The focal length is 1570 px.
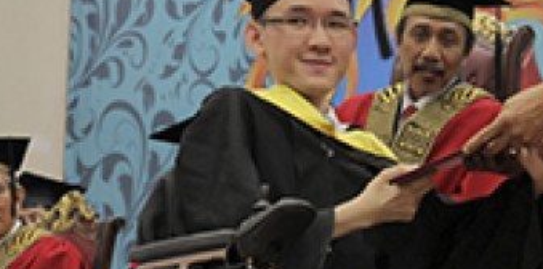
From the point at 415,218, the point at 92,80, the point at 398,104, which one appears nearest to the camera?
the point at 415,218

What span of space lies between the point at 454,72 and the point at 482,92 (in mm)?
115

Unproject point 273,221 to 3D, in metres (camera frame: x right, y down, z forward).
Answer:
(0.00, 0.16, 2.90)

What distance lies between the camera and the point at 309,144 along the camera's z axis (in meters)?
3.24

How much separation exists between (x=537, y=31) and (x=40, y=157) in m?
2.77

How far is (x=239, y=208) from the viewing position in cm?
308

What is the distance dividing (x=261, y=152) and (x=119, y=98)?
5063 mm

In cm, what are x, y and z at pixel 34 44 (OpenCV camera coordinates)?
(-127, -49, 851)

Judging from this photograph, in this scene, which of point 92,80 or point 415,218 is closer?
point 415,218

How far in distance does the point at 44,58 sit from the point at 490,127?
6005 mm

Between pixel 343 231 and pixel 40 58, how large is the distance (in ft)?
18.7

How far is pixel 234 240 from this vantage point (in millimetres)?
2946

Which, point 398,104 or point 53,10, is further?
point 53,10

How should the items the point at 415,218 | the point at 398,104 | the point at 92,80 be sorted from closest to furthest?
the point at 415,218
the point at 398,104
the point at 92,80

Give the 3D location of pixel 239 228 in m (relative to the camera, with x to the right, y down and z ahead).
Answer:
(-0.06, 0.18, 2.99)

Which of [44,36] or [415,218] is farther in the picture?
[44,36]

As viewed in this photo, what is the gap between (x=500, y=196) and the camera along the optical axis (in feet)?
10.7

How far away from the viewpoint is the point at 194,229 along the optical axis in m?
3.12

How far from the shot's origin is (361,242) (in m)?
3.24

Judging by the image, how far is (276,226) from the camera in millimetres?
2905

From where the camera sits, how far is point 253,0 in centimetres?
343

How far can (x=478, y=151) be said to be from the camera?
2792 millimetres

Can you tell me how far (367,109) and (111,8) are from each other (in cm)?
351
